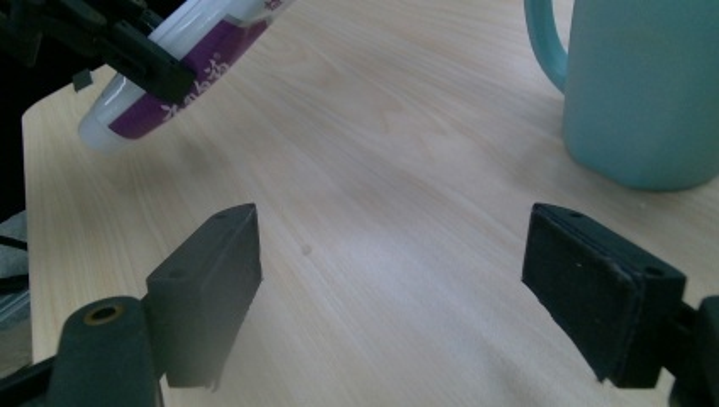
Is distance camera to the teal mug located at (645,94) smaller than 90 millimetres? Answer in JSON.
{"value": false}
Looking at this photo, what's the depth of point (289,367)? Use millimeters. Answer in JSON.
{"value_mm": 164}
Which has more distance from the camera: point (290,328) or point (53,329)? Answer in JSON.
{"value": "point (53,329)"}
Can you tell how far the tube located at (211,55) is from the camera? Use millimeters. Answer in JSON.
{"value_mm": 185}
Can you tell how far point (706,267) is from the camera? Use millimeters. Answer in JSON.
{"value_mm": 146}
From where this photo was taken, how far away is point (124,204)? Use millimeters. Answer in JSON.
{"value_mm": 266}
